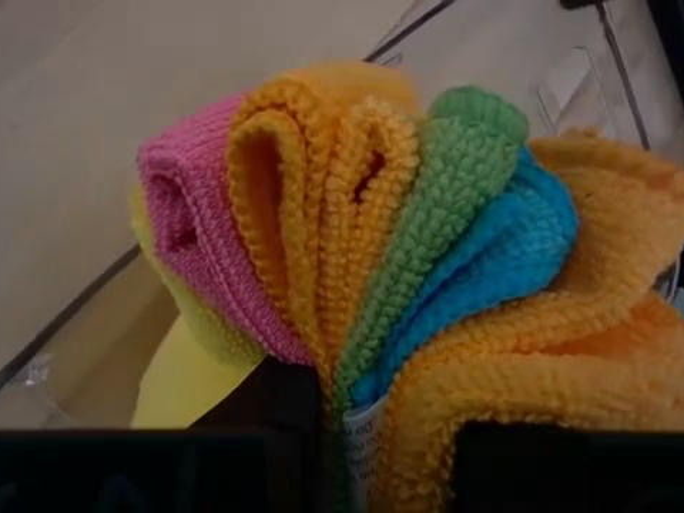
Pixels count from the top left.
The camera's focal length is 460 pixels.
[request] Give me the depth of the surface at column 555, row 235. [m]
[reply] 0.077 metres
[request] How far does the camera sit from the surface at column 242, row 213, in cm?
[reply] 8.0 centimetres
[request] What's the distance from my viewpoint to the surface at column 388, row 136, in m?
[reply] 0.078 metres
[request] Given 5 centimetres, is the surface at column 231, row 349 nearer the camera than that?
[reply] no
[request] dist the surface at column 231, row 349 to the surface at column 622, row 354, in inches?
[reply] 2.7 inches
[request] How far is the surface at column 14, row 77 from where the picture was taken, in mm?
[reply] 155 millimetres
